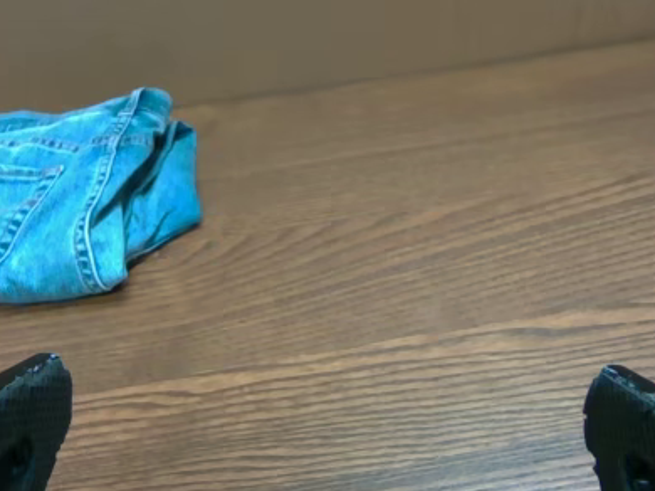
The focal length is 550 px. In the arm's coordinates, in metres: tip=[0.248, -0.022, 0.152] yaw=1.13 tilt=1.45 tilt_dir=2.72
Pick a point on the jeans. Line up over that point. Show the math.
Jeans: at (4, 222)
Spot straight below the gripper: below the picture
Gap right in the picture ≈ -0.239 m
Gap up in the picture ≈ 0.238 m
Picture right, in the arm's axes = (cos(yaw), sin(yaw)) = (cos(1.13), sin(1.13)) = (0.427, 0.904)
Picture up, in the arm's axes = (-sin(yaw), cos(yaw)) = (-0.904, 0.427)
Move = gap right * picture right + gap up * picture up = -0.239 * (0.427, 0.904) + 0.238 * (-0.904, 0.427) = (-0.317, -0.114) m
New position = tip + move = (0.248, -0.022) + (-0.317, -0.114) = (-0.069, -0.136) m
Length of the move = sqrt((-0.317)^2 + (-0.114)^2) = 0.337 m
Lined up already (within 0.02 m)? 0.337 >= 0.02, so no
